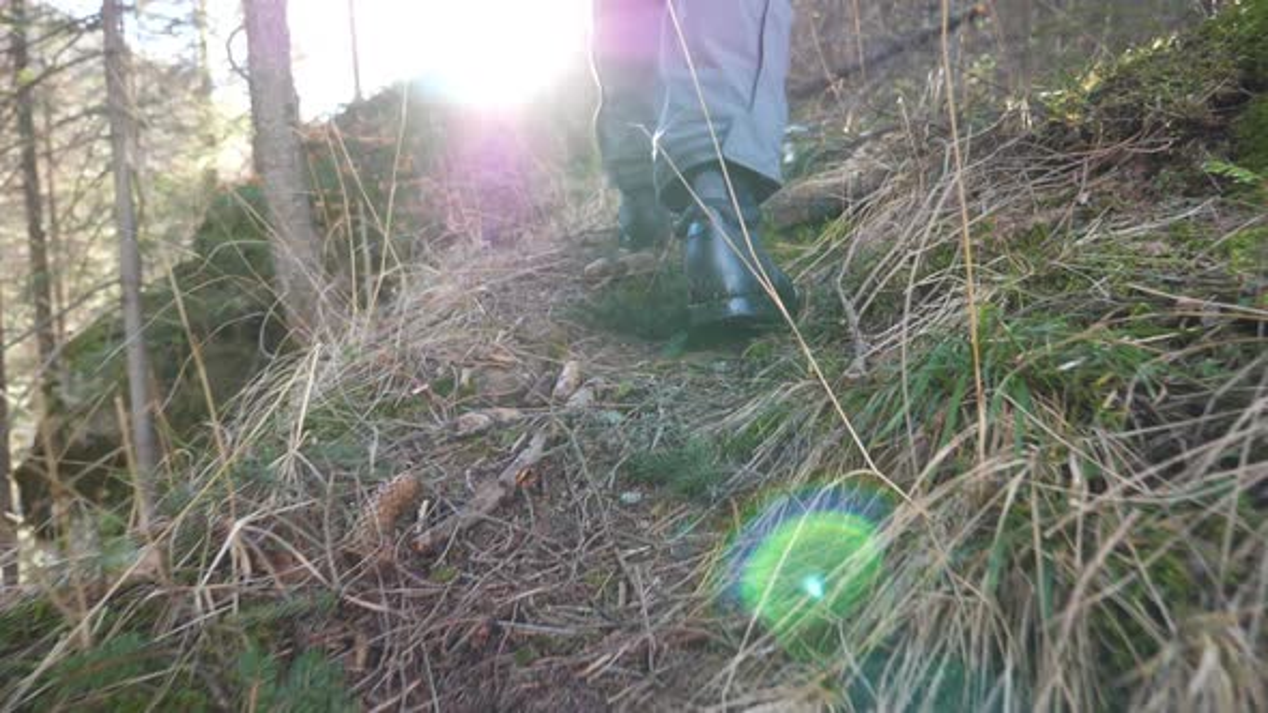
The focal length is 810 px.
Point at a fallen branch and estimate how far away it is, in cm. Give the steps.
Pixel: (484, 497)
Opposite edges: (415, 550), (546, 439)
Span in pixels = √((546 - 415)² + (550 - 439)²) = 172 px
True span ≈ 16.6 cm
Depth = focal length · true span / span in pixels = 810 · 16.6 / 172 = 78.2 cm
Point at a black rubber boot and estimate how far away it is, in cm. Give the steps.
Pixel: (729, 258)
Opposite edges: (708, 170), (748, 327)
Span in pixels = √((748 - 708)² + (327 - 170)²) = 162 px
True span ≈ 19.3 cm
Depth = focal length · true span / span in pixels = 810 · 19.3 / 162 = 96.5 cm
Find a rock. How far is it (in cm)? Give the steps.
Pixel: (837, 185)
Opposite edges: (772, 222), (899, 138)
Span in pixels = √((899 - 772)² + (222 - 138)²) = 152 px
True span ≈ 22.9 cm
Depth = focal length · true span / span in pixels = 810 · 22.9 / 152 = 122.0 cm
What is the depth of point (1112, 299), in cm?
73.1
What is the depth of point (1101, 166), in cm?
94.4
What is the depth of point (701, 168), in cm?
100.5
